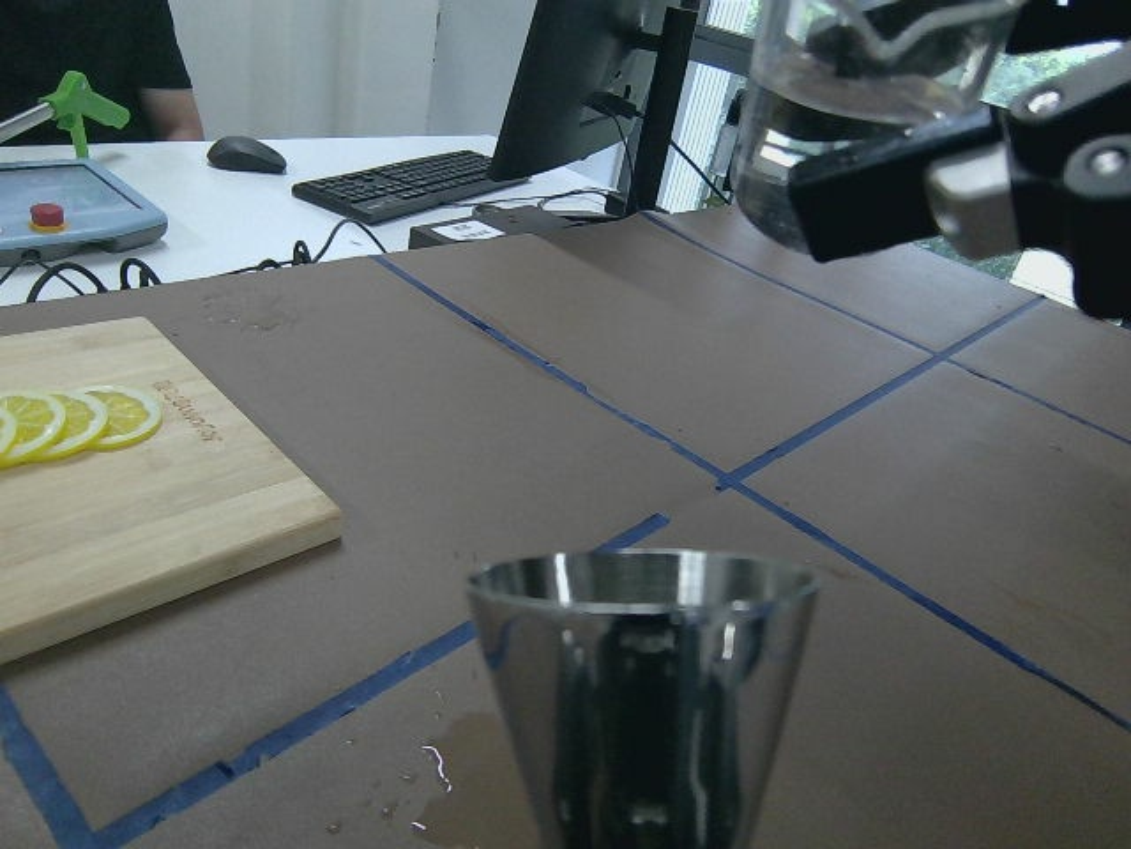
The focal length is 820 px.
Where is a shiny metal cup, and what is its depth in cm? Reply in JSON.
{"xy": [642, 664], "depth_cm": 9.4}
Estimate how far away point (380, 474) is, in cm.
47.1
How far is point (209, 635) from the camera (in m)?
0.349
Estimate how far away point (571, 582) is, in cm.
14.6
